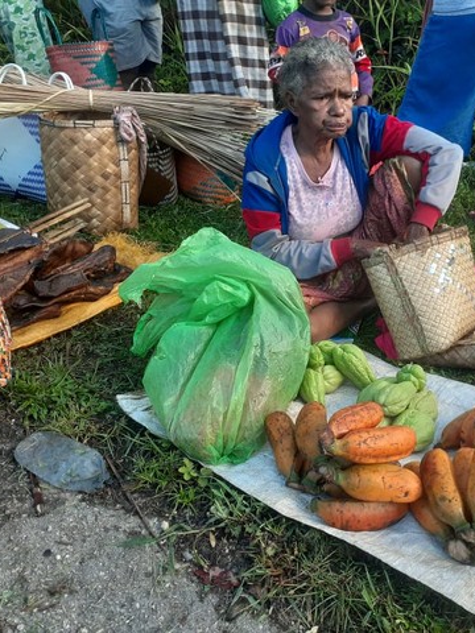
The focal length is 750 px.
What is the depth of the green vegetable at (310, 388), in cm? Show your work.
Edge pixels: (310, 367), (310, 403)
Actual size ≈ 12.9 cm
Size in the image = 403 - 367 = 36 px
Depth = focal length * actual size / size in the image = 750 * 12.9 / 36 = 268.8 cm
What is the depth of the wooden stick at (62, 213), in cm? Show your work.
Edge pixels: (29, 230), (90, 203)
Actual size ≈ 35.2 cm
Size in the image = sqrt((90 - 29)^2 + (230 - 203)^2) = 67 px
Depth = focal length * actual size / size in the image = 750 * 35.2 / 67 = 394.0 cm
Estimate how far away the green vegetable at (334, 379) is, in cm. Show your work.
Edge pixels: (329, 364), (329, 394)
Actual size ≈ 11.2 cm
Size in the image = 394 - 364 = 30 px
Depth = focal length * actual size / size in the image = 750 * 11.2 / 30 = 280.0 cm
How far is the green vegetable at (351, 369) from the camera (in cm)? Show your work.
Edge pixels: (336, 345), (370, 383)
Actual size ≈ 19.4 cm
Size in the image = sqrt((370 - 336)^2 + (383 - 345)^2) = 51 px
Depth = focal length * actual size / size in the image = 750 * 19.4 / 51 = 285.3 cm
